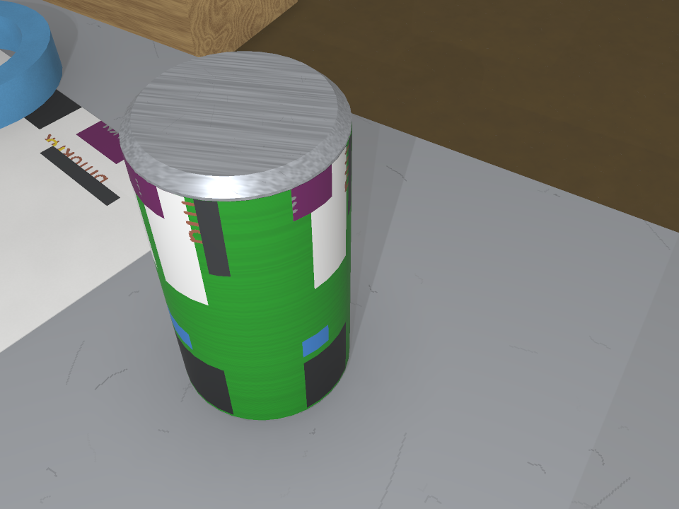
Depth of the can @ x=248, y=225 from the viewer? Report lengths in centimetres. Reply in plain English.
Somewhere near 19 cm.
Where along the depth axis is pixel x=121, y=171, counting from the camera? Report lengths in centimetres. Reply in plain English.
Around 37 cm.
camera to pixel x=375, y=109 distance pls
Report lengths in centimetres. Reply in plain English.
159 cm from the camera.
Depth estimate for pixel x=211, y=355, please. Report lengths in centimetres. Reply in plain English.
That's 24 cm.
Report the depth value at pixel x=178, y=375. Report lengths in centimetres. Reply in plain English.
It's roughly 29 cm from the lens.
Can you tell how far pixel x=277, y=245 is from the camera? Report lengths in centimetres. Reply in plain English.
It's about 20 cm away.
